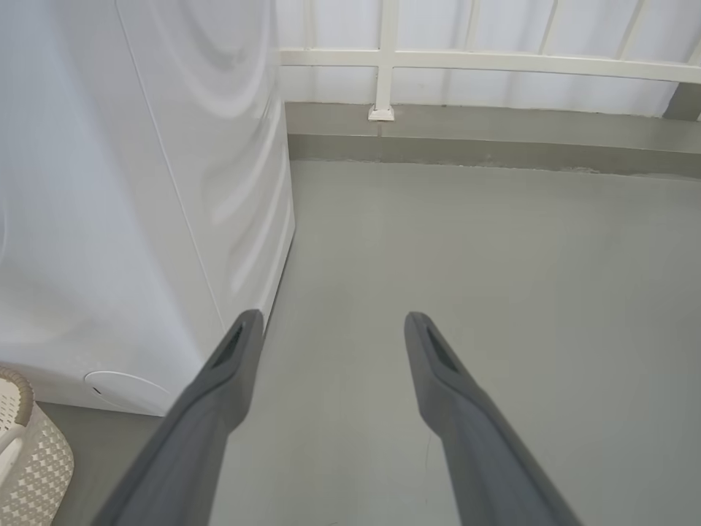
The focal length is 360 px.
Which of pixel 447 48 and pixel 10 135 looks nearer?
pixel 10 135

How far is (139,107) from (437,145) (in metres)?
0.770

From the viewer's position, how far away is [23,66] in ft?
0.481

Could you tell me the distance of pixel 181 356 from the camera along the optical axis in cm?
31.2

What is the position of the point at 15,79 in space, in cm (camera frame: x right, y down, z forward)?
(-15.9, -8.8, 15.0)

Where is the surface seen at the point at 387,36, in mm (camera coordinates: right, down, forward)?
(83, -499, 782)

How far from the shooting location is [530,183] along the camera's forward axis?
845 millimetres

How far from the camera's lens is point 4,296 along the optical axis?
0.868 feet

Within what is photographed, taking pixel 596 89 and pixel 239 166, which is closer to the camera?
pixel 239 166

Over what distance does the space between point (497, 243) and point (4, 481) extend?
740 millimetres

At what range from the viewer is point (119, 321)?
0.278m

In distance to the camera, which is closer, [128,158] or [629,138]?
[128,158]

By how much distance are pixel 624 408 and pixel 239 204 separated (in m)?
0.525

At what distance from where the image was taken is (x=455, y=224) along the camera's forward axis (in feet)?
2.381

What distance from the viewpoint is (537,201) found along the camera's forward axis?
0.790 m

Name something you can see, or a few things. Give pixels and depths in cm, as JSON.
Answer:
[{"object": "white railing", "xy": [512, 62], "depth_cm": 82.6}]

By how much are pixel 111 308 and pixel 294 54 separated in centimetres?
74.1

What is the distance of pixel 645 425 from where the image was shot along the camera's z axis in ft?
1.435
